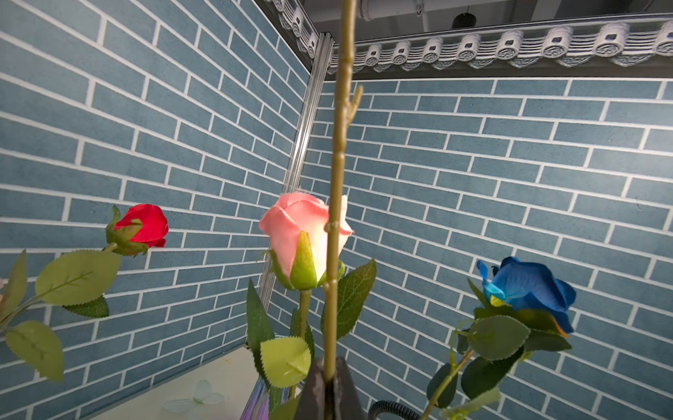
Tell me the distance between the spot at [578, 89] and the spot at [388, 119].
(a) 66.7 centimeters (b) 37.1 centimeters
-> (b) 37.1 centimeters
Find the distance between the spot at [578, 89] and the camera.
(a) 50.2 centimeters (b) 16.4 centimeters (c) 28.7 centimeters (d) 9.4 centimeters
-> (a) 50.2 centimeters
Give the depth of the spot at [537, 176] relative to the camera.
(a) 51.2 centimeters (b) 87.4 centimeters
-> (a) 51.2 centimeters
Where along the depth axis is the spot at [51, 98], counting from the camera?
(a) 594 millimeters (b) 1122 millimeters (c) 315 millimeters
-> (c) 315 millimeters
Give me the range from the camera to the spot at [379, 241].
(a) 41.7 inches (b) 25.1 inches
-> (b) 25.1 inches
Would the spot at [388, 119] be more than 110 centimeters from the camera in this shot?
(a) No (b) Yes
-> (a) No
